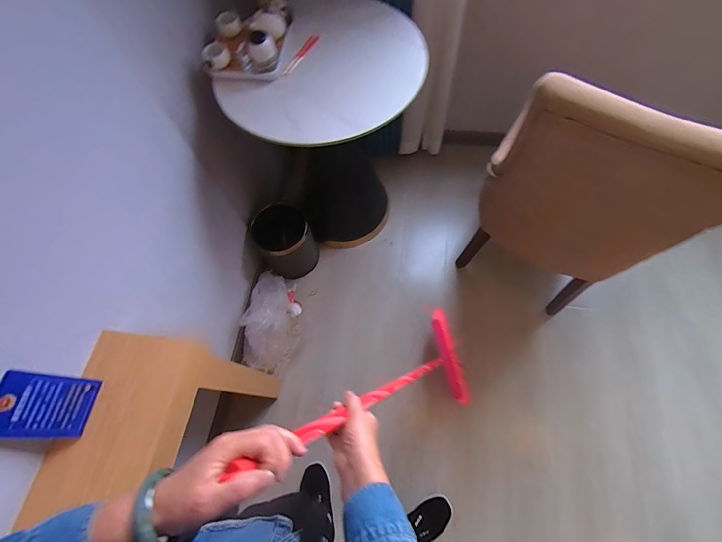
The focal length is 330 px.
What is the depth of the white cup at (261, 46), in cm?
83.2
